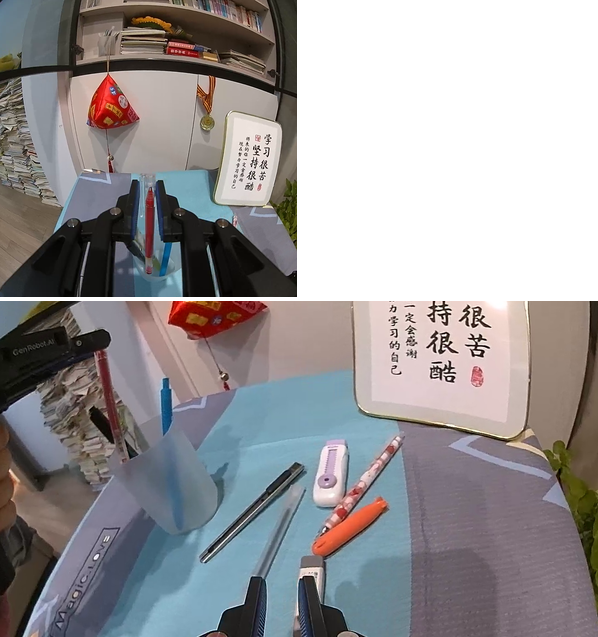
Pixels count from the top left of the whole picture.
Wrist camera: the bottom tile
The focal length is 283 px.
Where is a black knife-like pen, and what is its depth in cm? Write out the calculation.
Pixel: (254, 512)
Endpoints: (200, 559), (301, 465)
Span in the image = √((301 - 200)² + (559 - 465)²) = 138 px
Real span ≈ 12.5 cm
Depth = focal length · real span / span in the image = 283 · 12.5 / 138 = 25.6 cm
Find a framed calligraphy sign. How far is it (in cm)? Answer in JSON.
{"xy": [437, 322], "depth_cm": 20.1}
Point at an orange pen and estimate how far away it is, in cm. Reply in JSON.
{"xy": [350, 526], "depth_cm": 19.9}
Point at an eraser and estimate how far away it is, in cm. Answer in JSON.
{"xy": [313, 567], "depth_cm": 18.7}
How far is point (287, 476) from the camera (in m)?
0.256
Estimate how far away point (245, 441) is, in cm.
33.6
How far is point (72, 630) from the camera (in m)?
0.219
